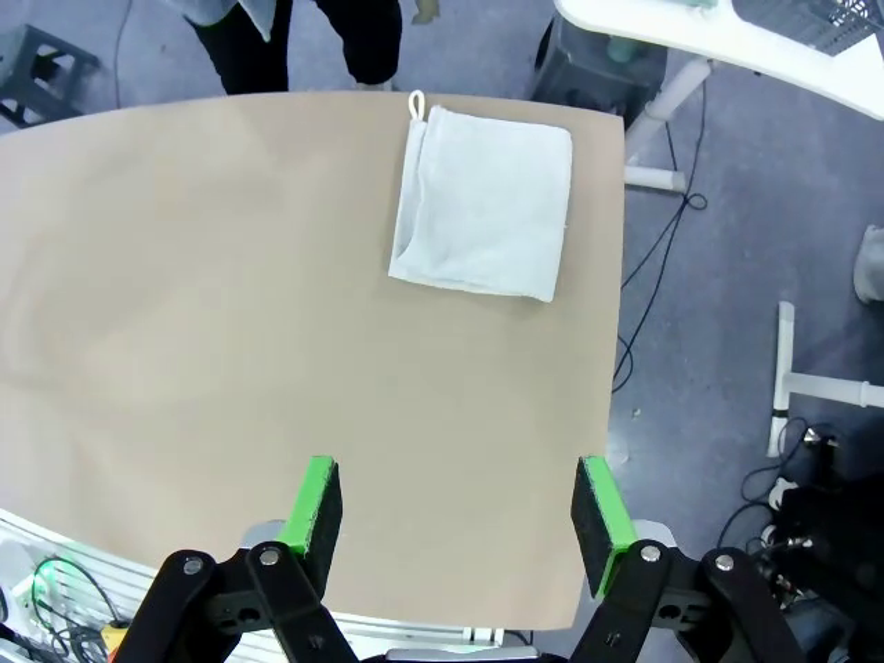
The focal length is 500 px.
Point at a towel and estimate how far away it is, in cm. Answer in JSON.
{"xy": [486, 183], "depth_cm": 48.6}
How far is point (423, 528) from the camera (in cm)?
51.6
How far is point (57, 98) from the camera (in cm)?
134.5
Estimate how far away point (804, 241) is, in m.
1.367
